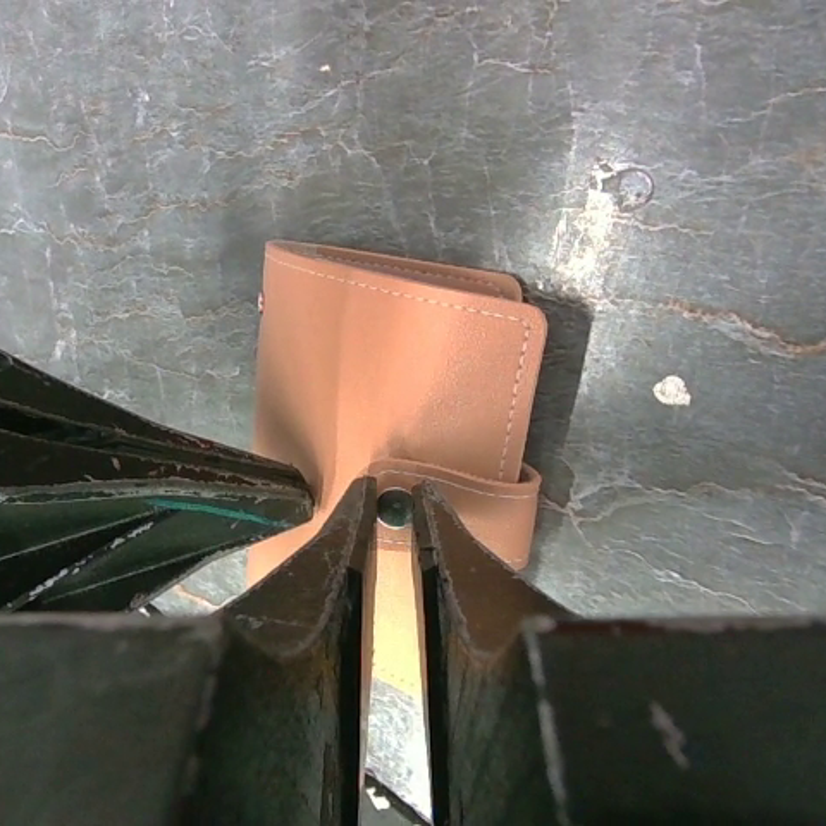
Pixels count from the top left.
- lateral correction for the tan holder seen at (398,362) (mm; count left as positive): -2
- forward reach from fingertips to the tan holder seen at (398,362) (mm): 26
